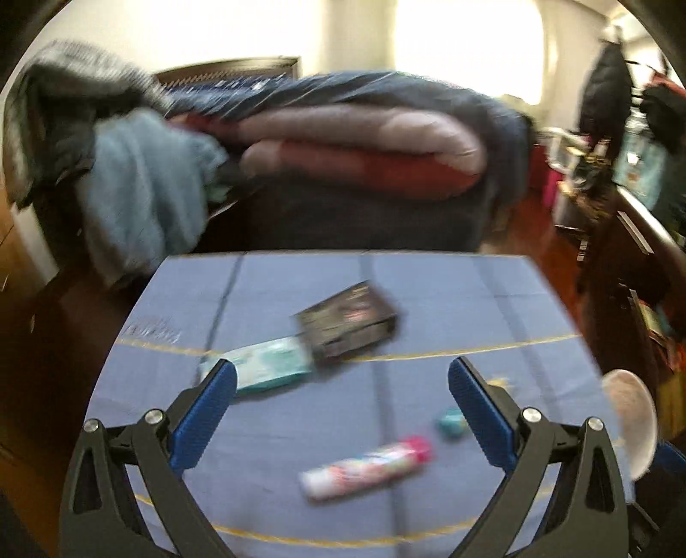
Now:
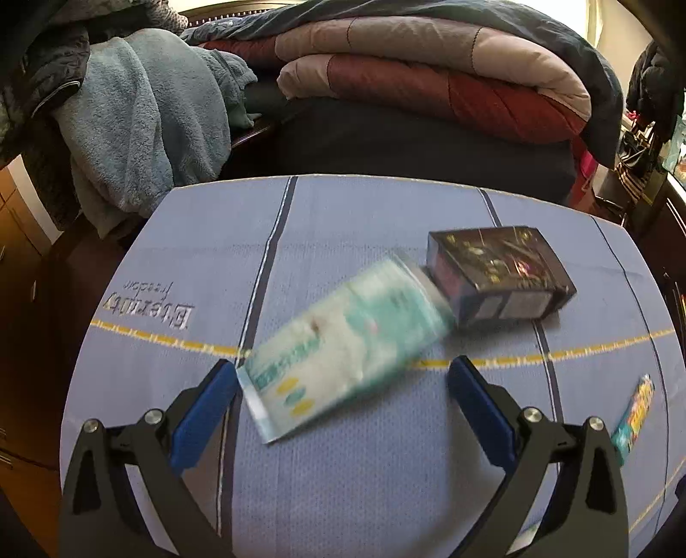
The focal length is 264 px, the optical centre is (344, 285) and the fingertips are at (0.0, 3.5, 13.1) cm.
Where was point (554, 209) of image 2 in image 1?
[432, 259]
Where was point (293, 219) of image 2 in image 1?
[238, 283]
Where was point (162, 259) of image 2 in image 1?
[162, 304]
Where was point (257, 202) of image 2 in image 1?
[216, 271]
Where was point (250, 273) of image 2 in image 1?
[211, 313]
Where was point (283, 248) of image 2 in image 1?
[231, 300]
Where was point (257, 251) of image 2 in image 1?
[216, 301]
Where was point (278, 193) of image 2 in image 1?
[230, 266]
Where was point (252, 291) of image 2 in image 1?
[212, 322]
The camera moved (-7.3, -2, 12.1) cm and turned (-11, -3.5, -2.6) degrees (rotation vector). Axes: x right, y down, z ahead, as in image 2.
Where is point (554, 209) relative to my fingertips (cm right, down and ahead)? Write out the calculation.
Match in image 1: (432, 259)
Lens distortion: too large to triangulate
Depth ≈ 19.5 cm
Right of the camera ≈ 21.2 cm
Down from the camera ≈ -7.7 cm
Offset = (right, down, depth) − fingertips = (21.2, -7.7, 19.5) − (0.0, 3.5, 13.1) = (21.2, -11.2, 6.4) cm
Is that point where the fingertips would close? no
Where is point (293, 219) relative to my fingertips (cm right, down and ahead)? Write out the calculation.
Match in image 1: (238, 283)
Lens distortion: too large to triangulate
Depth ≈ 17.8 cm
Right of the camera ≈ -3.5 cm
Down from the camera ≈ -4.6 cm
Offset = (right, down, depth) − fingertips = (-3.5, -4.6, 17.8) − (0.0, 3.5, 13.1) = (-3.5, -8.1, 4.7) cm
Is that point where the fingertips would close? no
